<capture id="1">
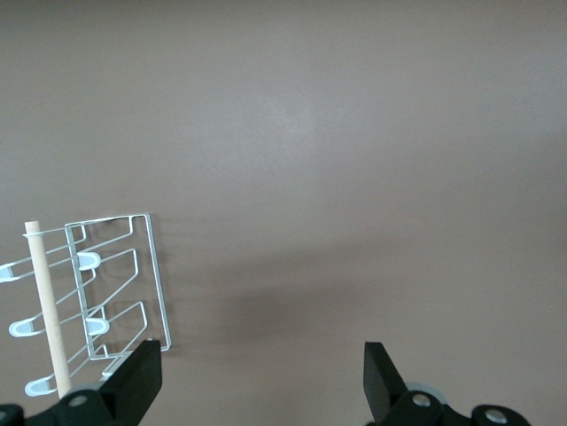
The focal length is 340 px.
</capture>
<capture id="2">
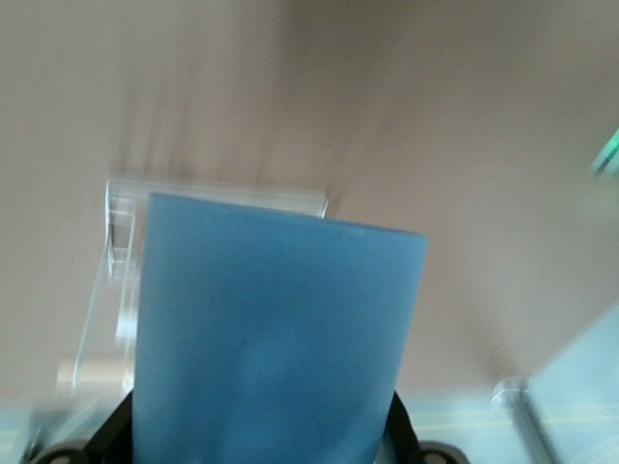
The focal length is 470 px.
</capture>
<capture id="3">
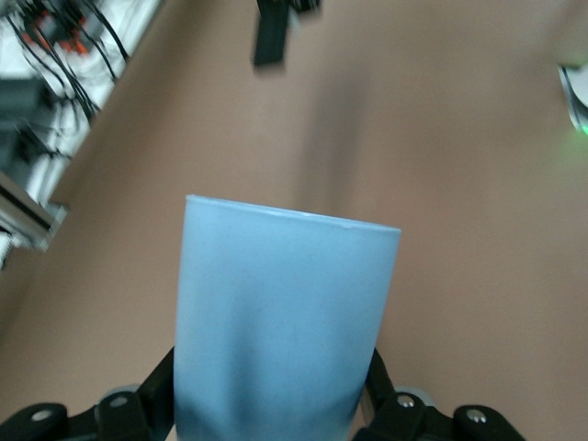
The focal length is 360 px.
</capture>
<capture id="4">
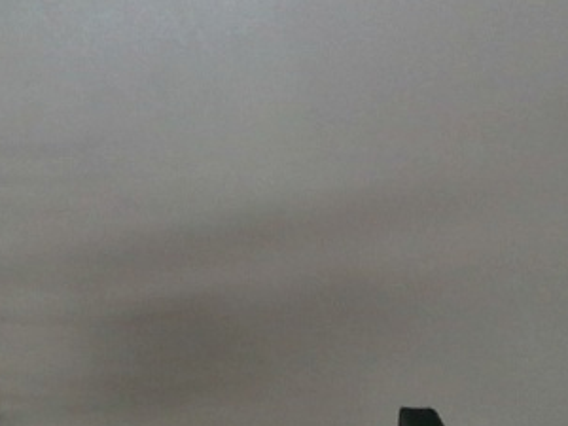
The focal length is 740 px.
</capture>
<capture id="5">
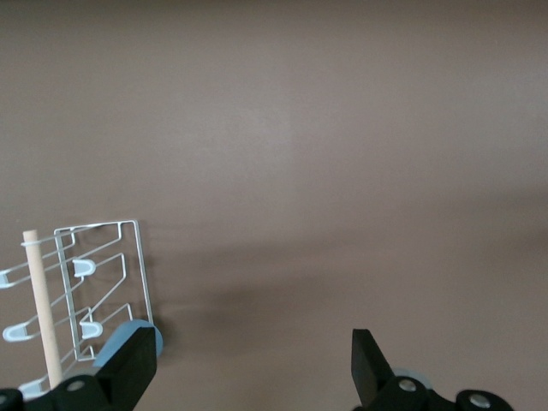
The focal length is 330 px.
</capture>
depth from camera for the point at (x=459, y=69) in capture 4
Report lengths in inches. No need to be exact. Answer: 22 in
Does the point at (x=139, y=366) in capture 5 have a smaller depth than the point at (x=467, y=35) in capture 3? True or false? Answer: True
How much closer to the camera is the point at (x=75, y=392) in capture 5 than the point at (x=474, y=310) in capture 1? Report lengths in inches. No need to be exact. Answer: 19 in
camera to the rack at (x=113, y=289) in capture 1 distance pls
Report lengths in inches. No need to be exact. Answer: 23 in
